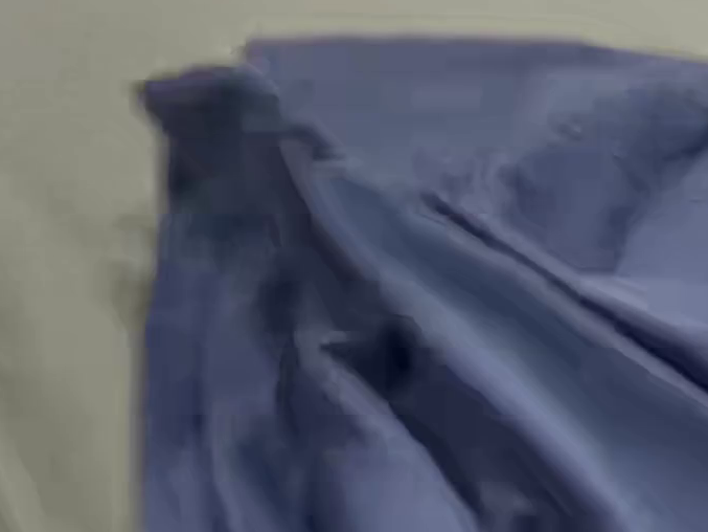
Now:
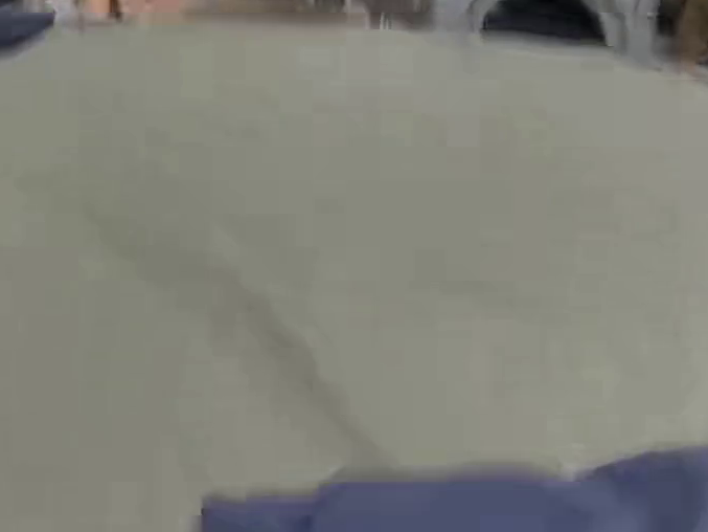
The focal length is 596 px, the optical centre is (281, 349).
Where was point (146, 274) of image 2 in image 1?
out of view
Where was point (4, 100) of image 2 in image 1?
out of view
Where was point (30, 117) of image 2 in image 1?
out of view
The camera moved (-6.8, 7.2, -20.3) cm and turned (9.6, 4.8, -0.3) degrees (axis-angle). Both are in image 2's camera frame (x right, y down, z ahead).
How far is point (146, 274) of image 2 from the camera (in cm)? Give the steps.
Same point in image 1: out of view, so can't triangulate
Depth by eye ≈ 32.5 cm
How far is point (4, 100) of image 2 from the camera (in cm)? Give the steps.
Same point in image 1: out of view, so can't triangulate
Depth by eye ≈ 58.2 cm
